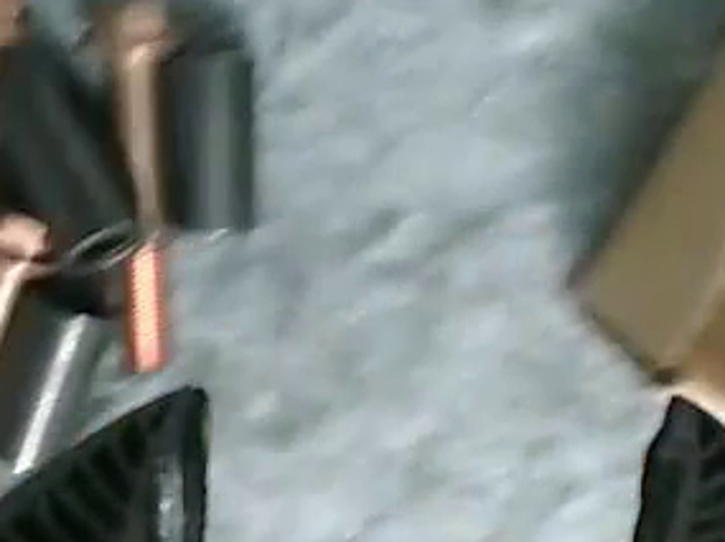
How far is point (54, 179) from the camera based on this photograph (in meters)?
0.209

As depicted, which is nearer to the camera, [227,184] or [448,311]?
[227,184]

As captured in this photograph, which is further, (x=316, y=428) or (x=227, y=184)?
(x=316, y=428)

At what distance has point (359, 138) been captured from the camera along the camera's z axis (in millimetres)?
231

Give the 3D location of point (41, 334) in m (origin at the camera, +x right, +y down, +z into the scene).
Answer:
(-0.061, 0.012, 0.217)

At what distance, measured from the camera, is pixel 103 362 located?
8.97 inches

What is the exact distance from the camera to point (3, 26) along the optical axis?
0.207 metres

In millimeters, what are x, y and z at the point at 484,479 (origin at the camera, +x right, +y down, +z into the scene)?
(26, 44, 249)

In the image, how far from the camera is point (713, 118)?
0.228 meters

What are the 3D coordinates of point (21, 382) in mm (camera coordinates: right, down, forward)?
(-66, 22, 220)

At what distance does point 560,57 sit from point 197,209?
8.0 centimetres

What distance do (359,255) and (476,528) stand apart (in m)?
0.065

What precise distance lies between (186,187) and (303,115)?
2.9 centimetres

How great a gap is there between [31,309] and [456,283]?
0.086m

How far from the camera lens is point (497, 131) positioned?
23.3 cm

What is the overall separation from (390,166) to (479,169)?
0.060 ft

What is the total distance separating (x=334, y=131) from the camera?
0.230 m

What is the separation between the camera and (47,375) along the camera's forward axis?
21.8cm

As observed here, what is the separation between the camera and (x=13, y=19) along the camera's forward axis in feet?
0.681

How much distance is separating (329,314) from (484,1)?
71mm

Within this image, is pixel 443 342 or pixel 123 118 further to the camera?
pixel 443 342
